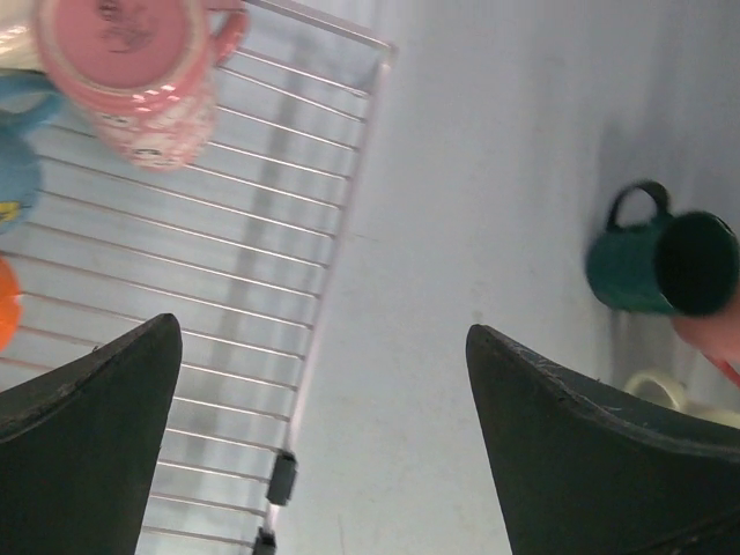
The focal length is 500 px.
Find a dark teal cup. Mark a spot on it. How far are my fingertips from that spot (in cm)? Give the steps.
Where the fingertips would meet: at (321, 338), depth ≈ 14.9 cm
Dark teal cup: at (693, 243), depth ≈ 43.1 cm
Forward = object depth − fingertip depth = 43.1 − 14.9 = 28.2 cm
Right of the fingertips ≈ 32.3 cm
Down from the fingertips ≈ -4.9 cm
Total distance = √(forward² + right² + down²) = √(28.2² + 32.3² + (-4.9)²) = 43.2 cm
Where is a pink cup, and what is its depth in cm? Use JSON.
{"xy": [131, 52], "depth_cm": 24.7}
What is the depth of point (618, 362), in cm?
48.1
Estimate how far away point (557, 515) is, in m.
0.092
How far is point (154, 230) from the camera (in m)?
0.398
